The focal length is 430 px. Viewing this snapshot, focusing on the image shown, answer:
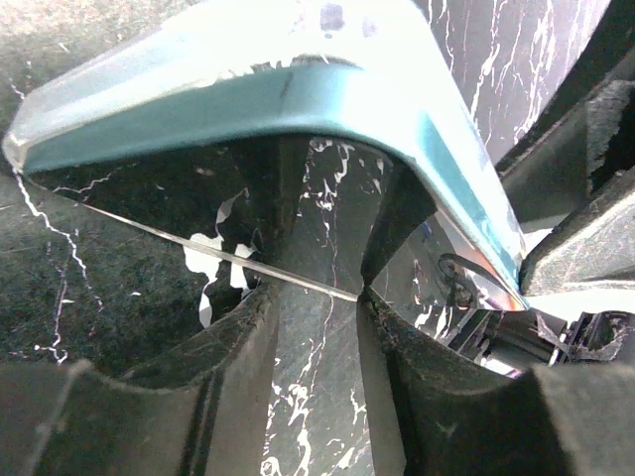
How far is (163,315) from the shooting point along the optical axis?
11.9 cm

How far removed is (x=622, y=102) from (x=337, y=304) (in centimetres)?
12.8

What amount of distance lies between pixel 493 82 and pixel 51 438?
0.879 ft

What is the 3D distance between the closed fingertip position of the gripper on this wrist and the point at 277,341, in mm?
27

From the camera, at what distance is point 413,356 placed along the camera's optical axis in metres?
0.083

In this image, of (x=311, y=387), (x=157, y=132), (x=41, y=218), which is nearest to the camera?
(x=157, y=132)

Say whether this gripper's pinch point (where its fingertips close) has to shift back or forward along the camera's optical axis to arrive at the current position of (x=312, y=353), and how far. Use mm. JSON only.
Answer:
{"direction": "forward", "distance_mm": 36}

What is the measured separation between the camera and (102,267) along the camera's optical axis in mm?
101

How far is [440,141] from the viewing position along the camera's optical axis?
0.064 meters

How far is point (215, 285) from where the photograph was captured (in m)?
0.130

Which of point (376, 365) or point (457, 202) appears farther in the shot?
point (376, 365)

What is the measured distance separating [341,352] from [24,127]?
6.57 inches

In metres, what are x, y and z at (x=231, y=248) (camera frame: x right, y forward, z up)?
(-0.026, 0.131, -0.003)

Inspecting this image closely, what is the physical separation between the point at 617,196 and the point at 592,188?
0.191 feet

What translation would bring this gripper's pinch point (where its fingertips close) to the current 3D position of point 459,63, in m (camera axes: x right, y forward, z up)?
(0.070, 0.058, 0.104)

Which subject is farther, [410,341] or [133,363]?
[133,363]

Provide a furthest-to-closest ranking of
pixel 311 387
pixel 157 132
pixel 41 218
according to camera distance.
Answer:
pixel 311 387, pixel 41 218, pixel 157 132

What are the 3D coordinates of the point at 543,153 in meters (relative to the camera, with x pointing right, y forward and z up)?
(0.073, 0.138, 0.027)

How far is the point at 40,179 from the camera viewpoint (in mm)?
85

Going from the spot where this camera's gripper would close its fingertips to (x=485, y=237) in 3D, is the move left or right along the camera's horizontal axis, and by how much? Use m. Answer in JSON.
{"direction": "right", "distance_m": 0.037}

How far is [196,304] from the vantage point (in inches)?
5.01

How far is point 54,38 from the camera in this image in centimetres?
8.0

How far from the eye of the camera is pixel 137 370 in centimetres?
7.6

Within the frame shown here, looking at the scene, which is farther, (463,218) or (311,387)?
(311,387)

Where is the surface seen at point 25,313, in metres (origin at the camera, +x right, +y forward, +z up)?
(-0.062, 0.091, -0.016)
